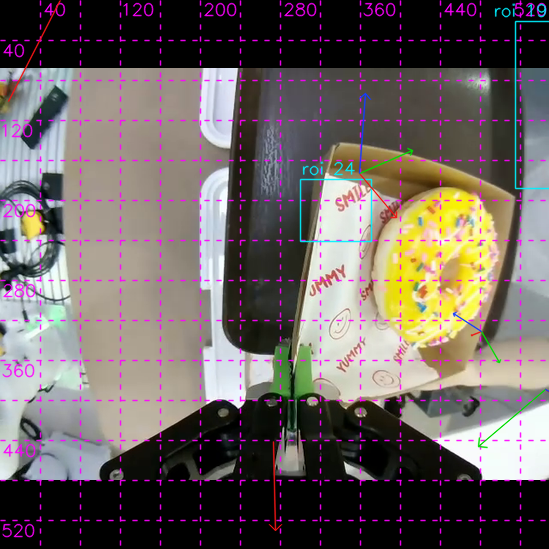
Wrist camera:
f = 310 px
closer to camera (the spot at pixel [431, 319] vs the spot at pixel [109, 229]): The spot at pixel [431, 319].
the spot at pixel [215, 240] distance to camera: 456 mm.
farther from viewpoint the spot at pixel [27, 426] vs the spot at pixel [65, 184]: The spot at pixel [27, 426].
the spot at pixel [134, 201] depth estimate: 444 mm.
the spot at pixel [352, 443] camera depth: 90 mm.
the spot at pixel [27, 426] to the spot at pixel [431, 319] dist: 2477 mm.
